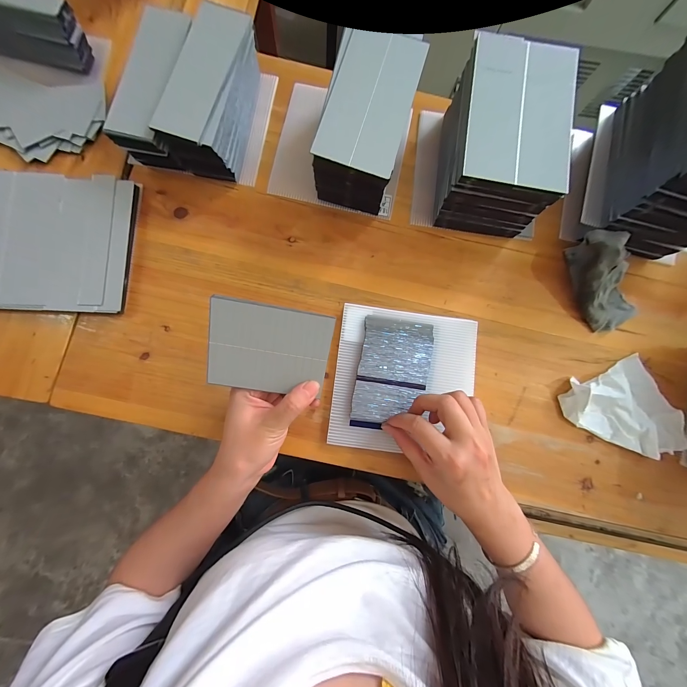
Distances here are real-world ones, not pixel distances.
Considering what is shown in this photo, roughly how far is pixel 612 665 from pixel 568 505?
0.128m

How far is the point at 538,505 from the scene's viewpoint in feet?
1.080

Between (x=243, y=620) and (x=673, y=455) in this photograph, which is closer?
(x=243, y=620)

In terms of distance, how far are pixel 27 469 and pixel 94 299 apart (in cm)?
126.0

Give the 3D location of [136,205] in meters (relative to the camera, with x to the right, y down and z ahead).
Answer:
(-0.245, -0.164, 0.342)

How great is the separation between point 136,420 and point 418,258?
37.7 cm

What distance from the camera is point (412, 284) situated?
35.5cm

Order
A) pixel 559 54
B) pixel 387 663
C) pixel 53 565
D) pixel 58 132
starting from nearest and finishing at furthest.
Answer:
pixel 387 663, pixel 559 54, pixel 58 132, pixel 53 565

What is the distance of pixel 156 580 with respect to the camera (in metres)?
0.289

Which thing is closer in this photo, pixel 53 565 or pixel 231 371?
pixel 231 371

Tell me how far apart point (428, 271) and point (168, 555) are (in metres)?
0.415

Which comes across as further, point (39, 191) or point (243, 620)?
point (39, 191)

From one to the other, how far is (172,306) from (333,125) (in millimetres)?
260

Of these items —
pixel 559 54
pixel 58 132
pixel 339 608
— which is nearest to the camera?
pixel 339 608

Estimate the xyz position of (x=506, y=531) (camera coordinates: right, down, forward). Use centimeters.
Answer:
(15.0, 17.3, 26.6)

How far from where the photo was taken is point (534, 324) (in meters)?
0.363

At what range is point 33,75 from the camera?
0.349 metres

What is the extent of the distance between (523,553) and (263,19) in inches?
45.86

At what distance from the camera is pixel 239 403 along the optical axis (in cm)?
26.0

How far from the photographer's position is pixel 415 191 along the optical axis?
0.371 meters

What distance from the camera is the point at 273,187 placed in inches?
14.31

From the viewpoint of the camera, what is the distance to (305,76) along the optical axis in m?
0.382

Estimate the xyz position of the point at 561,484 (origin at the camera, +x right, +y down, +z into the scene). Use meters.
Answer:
(0.252, 0.162, 0.333)
